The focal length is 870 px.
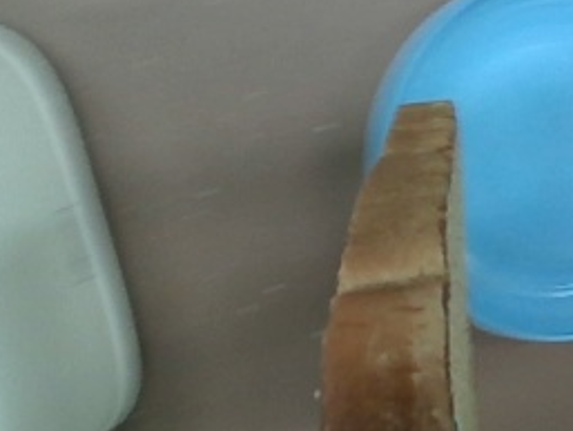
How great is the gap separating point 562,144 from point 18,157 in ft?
0.867

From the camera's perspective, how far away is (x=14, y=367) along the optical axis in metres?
0.368

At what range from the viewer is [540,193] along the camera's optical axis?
0.452 m

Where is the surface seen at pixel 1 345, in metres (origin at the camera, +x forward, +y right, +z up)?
(0.362, -0.106, -0.048)

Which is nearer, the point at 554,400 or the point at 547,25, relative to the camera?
the point at 547,25

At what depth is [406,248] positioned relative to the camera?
5.57 inches

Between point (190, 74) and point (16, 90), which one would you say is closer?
point (16, 90)

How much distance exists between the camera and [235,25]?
0.452 m

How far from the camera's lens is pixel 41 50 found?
1.530ft

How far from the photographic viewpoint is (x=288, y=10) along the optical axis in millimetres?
447

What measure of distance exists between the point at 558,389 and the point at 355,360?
0.401 metres

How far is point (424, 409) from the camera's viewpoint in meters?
0.121

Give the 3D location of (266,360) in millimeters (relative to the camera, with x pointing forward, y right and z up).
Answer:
(500, -9, -80)

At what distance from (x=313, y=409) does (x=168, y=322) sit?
94 millimetres

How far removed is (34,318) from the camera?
39.0 cm

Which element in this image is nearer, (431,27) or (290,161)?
(431,27)

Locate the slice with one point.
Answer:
(395, 331)
